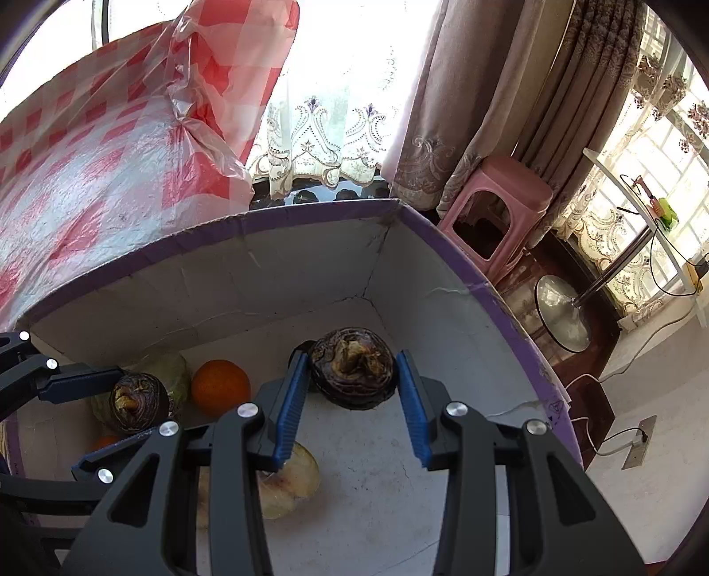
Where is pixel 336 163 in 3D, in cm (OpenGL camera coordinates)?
(-6.5, 49.9, -98.5)

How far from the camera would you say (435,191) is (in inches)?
38.73

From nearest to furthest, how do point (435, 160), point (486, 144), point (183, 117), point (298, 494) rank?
point (298, 494) → point (183, 117) → point (486, 144) → point (435, 160)

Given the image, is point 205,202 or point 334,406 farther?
point 334,406

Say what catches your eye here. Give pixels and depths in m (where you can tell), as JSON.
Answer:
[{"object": "glass side table", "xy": [626, 190]}, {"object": "pink stool", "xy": [496, 208], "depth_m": 1.201}]

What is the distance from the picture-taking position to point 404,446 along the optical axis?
7.50 inches

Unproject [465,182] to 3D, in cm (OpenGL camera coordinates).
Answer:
(40.2, 39.3, -86.9)

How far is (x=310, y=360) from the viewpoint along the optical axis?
0.12 m

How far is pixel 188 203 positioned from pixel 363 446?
214 mm

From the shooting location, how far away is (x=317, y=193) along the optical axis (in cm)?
109.2

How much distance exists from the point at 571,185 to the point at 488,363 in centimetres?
124.7

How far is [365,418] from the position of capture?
0.659 feet

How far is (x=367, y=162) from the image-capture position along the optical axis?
1020mm

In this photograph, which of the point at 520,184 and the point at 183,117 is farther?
the point at 520,184

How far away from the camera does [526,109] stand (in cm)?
77.8

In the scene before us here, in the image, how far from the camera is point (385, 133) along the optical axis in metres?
0.91

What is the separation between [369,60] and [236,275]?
875 millimetres

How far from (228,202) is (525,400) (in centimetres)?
23.3
